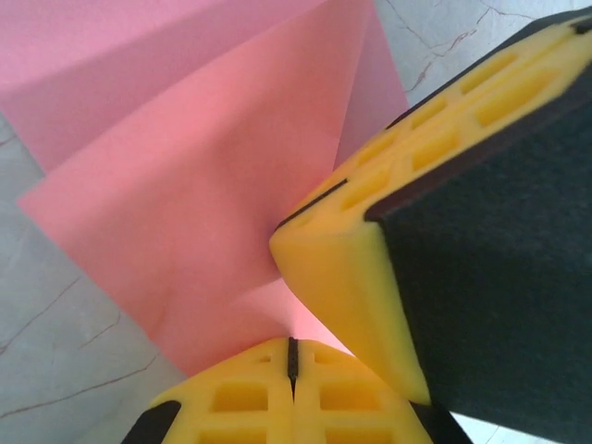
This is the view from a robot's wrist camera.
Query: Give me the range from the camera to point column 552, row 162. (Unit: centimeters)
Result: 3.5
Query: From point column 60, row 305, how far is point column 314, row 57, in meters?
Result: 0.081
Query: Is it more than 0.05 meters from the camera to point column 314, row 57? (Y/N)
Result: Y
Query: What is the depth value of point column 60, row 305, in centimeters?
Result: 6.9
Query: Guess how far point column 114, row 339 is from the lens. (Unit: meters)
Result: 0.074
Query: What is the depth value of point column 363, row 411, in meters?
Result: 0.059
